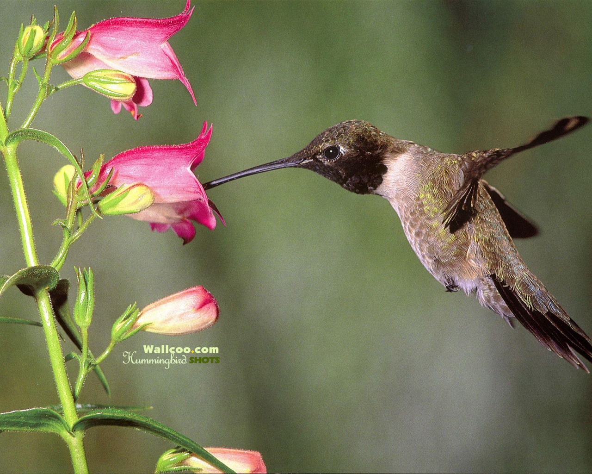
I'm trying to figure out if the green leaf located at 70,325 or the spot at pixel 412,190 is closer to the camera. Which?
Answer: The green leaf located at 70,325.
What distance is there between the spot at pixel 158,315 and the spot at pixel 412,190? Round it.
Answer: 6 centimetres.
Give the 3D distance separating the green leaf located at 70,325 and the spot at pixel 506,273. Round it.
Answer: 9 centimetres.
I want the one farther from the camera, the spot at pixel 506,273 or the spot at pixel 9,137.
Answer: The spot at pixel 506,273.
